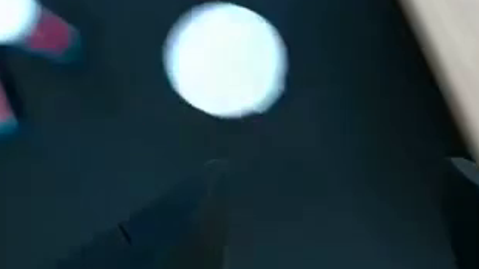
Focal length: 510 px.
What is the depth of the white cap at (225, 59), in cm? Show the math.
True size ≈ 4.6 cm
Endpoints: (225, 3), (225, 116)
Size in pixels = 116 - 3 = 113 px
Depth = focal length * true size / size in pixels = 510 * 4.6 / 113 = 20.8 cm
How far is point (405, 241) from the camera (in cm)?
26.3
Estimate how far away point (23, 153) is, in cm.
25.4
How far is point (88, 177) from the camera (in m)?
0.255
